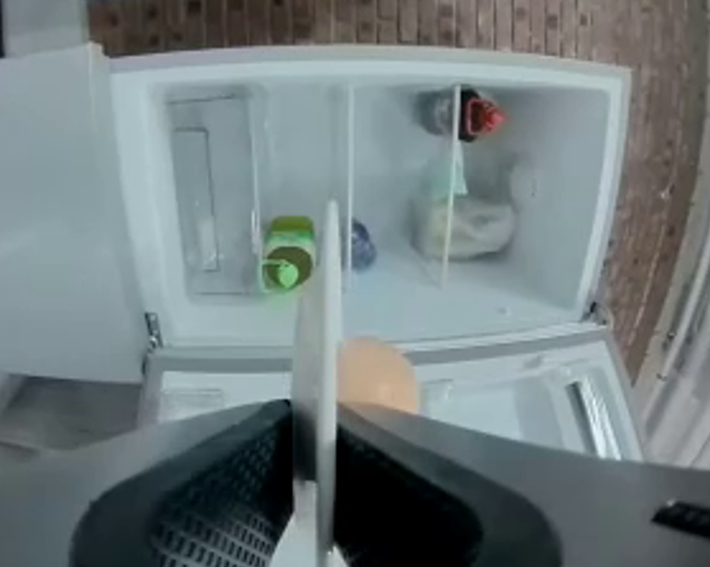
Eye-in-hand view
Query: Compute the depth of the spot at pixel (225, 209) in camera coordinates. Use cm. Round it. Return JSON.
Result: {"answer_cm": 63}
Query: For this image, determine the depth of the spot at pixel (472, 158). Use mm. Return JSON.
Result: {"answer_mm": 888}
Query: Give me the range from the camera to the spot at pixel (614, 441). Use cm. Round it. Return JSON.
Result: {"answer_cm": 54}
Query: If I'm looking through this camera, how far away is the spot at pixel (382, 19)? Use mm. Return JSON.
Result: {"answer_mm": 885}
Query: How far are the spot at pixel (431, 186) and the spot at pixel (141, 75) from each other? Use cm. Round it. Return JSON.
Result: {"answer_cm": 62}
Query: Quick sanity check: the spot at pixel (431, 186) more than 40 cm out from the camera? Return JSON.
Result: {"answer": true}
